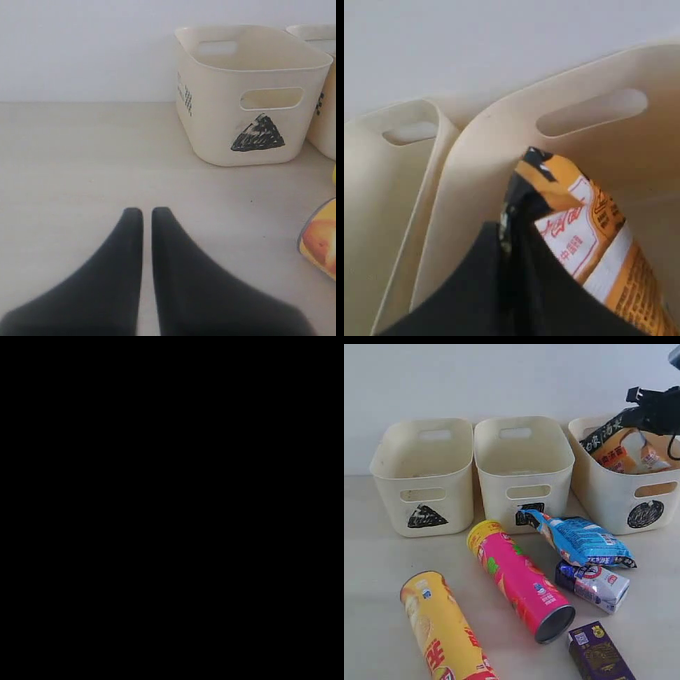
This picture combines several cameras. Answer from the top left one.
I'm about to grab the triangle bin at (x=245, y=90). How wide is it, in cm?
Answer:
22.4
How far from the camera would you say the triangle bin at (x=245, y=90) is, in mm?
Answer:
401
